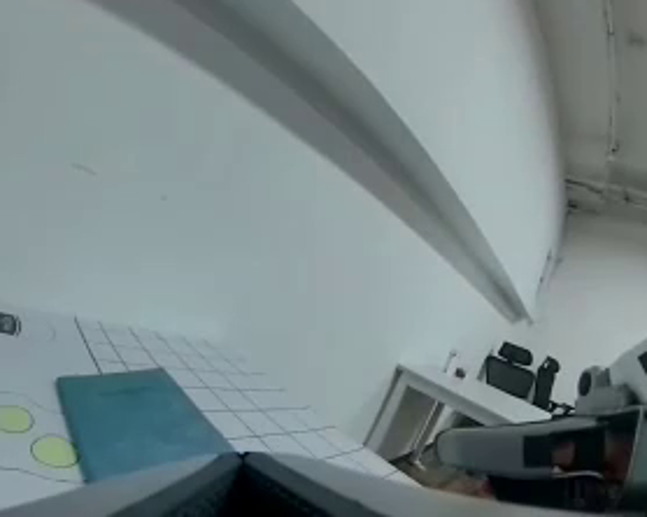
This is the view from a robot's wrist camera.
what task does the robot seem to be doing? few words unclear, no task plainly under way
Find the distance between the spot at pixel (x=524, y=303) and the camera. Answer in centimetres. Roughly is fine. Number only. 322
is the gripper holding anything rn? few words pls nothing visible in it
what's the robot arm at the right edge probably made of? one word metal
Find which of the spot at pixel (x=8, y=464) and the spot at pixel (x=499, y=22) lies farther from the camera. spot at pixel (x=499, y=22)
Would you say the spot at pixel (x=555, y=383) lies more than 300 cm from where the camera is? yes
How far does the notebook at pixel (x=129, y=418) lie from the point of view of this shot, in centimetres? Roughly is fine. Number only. 32
